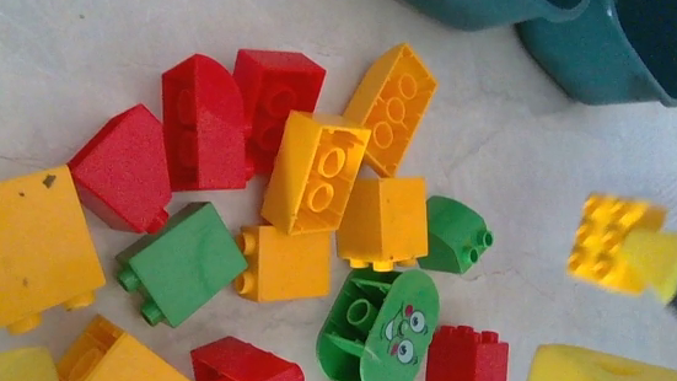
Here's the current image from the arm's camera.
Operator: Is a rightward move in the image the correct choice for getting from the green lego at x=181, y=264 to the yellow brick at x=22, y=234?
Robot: no
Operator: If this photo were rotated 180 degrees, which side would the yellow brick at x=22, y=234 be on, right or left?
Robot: right
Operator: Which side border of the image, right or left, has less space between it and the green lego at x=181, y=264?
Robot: left
